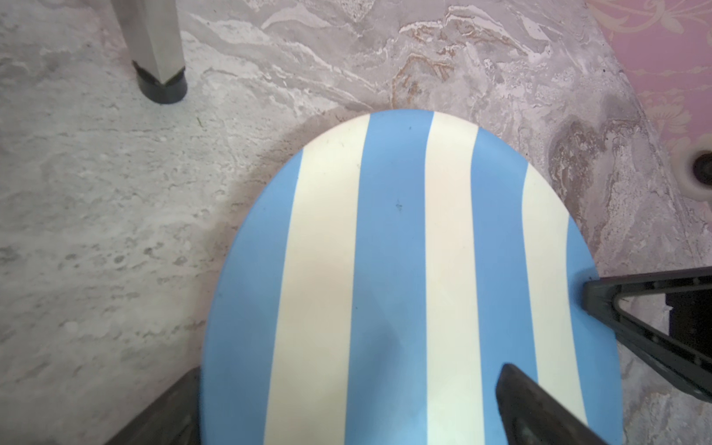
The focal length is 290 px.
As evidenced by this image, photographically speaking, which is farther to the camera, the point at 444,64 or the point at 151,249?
the point at 444,64

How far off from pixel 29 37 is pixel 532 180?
0.234 metres

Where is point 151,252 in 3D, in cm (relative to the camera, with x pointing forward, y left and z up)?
(10.2, 7.1, -0.9)

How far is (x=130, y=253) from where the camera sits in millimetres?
99

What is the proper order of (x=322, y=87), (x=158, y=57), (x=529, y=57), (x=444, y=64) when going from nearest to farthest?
(x=158, y=57)
(x=322, y=87)
(x=444, y=64)
(x=529, y=57)

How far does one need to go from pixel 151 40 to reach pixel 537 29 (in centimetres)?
30.7

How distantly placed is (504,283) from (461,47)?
0.154 metres

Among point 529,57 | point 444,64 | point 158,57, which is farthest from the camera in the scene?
point 529,57

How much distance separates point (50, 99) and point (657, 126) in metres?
0.566

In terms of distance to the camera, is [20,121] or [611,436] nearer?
[20,121]

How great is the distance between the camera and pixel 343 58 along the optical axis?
0.157 m

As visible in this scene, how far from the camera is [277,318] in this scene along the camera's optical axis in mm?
107

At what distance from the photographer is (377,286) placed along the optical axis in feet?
0.419

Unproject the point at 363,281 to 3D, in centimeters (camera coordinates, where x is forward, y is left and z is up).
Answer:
(12.5, -0.3, -2.3)

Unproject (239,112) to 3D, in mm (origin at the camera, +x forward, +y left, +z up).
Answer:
(125, 50, 44)

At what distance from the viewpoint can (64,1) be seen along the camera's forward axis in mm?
105

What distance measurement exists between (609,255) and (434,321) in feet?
0.620

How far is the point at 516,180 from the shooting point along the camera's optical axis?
17.0 centimetres

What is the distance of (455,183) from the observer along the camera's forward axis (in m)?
0.154

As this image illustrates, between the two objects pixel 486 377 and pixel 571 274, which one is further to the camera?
pixel 571 274

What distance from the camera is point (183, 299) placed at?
0.103 m

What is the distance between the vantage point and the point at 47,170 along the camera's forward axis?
0.307 ft

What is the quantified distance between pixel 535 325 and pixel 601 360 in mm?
49
